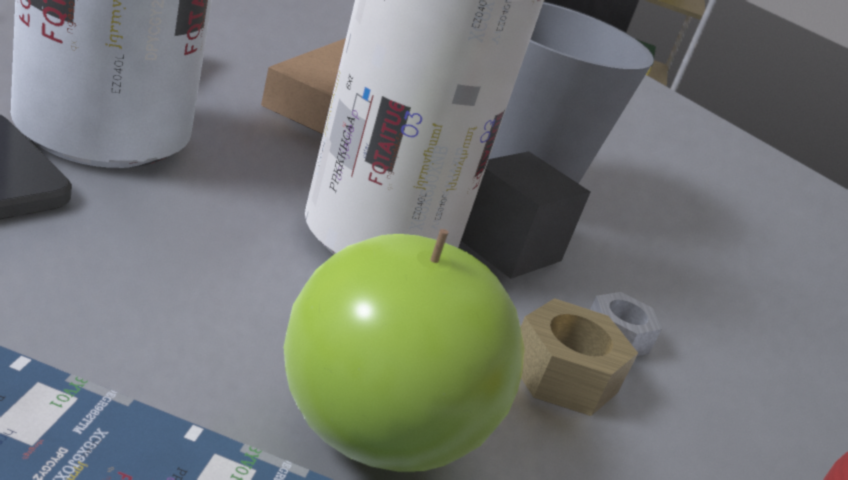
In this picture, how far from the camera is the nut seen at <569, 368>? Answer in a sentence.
The distance between the camera and the nut seen at <569, 368> comes out to 316 millimeters.
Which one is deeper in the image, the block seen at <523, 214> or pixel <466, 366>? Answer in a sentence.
From the camera's viewpoint, the farther of pixel <466, 366> and the block seen at <523, 214> is the block seen at <523, 214>.
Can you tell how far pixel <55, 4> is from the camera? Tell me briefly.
Pixel <55, 4> appears at a camera distance of 337 millimeters.
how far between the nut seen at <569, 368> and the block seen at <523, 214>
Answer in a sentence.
The distance from the nut seen at <569, 368> to the block seen at <523, 214> is 86 millimeters.
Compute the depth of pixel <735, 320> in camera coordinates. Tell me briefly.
Pixel <735, 320> sits 415 millimeters from the camera.
